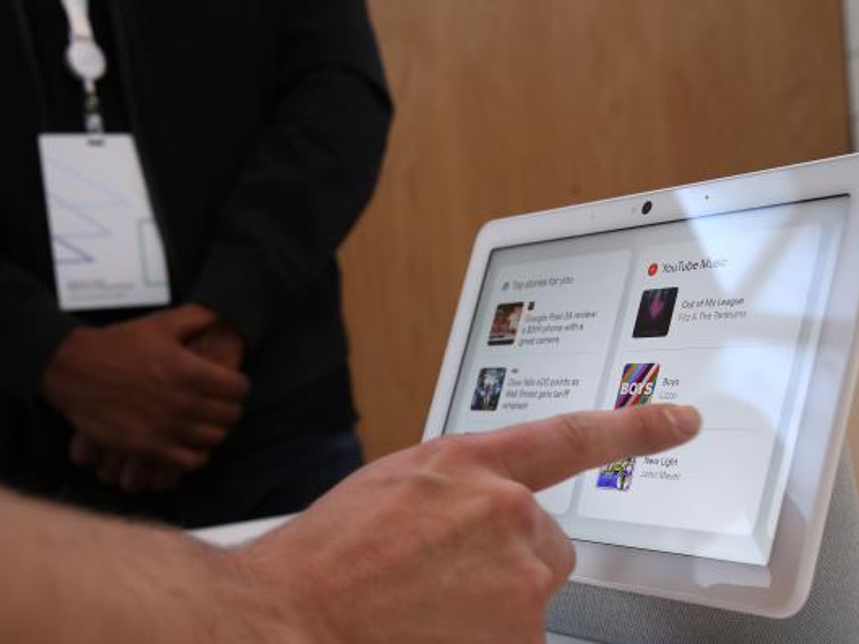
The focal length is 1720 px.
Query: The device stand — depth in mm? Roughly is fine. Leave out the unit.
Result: 683
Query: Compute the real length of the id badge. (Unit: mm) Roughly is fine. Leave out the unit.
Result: 118
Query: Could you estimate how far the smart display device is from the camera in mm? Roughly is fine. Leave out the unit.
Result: 698
